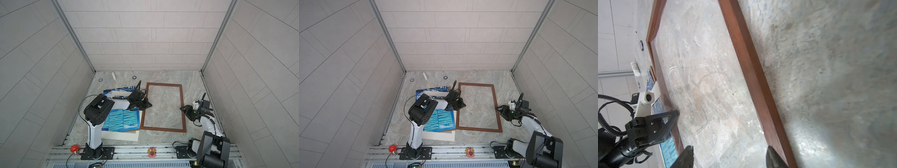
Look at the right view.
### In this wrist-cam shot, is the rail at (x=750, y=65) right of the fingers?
Yes.

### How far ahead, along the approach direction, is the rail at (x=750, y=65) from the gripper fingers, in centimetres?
5.6 cm.

